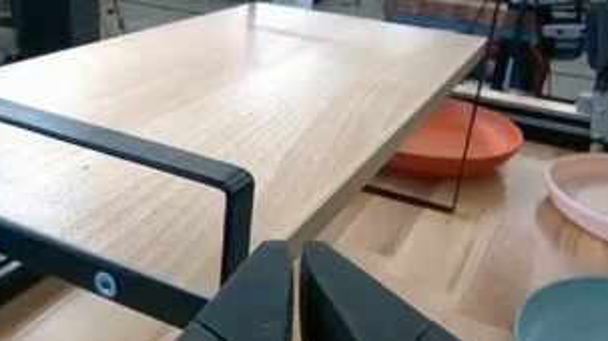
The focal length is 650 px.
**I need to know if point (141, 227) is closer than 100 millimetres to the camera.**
no

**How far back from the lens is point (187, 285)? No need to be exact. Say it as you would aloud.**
one hundred sixty-one millimetres

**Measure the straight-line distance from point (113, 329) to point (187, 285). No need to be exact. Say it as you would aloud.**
two hundred twenty-nine millimetres

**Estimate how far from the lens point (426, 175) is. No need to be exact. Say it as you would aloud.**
six hundred thirteen millimetres

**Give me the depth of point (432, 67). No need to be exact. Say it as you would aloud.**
four hundred millimetres

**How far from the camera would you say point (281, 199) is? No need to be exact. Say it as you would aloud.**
two hundred nine millimetres

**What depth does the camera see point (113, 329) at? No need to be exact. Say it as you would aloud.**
three hundred sixty-six millimetres

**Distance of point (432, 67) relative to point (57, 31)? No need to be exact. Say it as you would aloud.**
three thousand three hundred sixty-seven millimetres

